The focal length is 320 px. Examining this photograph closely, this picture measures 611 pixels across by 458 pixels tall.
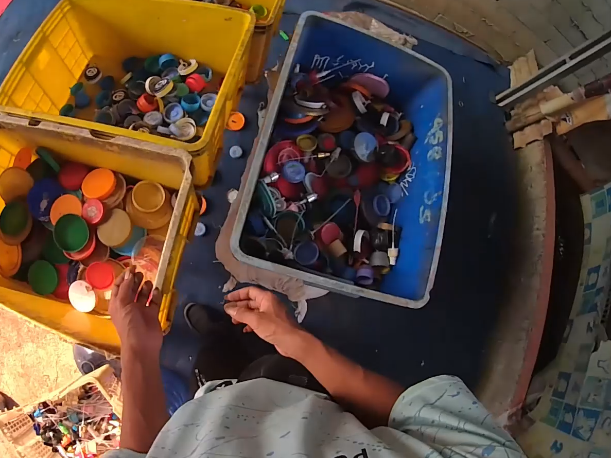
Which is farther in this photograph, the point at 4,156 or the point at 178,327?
the point at 178,327

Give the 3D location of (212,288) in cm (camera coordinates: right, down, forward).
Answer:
(-39.1, 25.4, 128.2)

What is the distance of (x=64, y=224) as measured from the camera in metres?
0.61

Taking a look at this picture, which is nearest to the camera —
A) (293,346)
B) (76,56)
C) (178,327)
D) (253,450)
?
(253,450)

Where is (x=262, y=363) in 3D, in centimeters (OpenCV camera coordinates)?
(-6.4, 22.1, 48.0)

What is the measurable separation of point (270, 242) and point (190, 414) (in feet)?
1.57

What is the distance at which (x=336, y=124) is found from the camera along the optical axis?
0.86 m

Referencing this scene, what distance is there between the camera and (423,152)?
80.0 cm

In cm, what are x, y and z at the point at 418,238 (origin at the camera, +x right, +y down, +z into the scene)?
(26.9, 2.2, 71.3)

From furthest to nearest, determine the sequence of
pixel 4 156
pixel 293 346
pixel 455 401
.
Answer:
pixel 4 156 > pixel 293 346 > pixel 455 401

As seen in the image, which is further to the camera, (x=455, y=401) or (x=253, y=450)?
(x=455, y=401)

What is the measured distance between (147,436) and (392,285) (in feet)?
2.06

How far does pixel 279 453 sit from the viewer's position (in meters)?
0.25

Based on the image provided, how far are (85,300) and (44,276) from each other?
0.15 metres

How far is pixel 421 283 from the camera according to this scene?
0.64m

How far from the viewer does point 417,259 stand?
68.7 cm

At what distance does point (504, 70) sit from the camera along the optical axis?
225.1 cm

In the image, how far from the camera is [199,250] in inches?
52.16

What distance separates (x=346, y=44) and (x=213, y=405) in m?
0.87

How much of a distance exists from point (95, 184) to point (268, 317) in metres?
0.58

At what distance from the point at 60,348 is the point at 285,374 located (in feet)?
4.46

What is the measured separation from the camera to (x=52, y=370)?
1.05 metres

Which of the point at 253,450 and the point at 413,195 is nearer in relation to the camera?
the point at 253,450
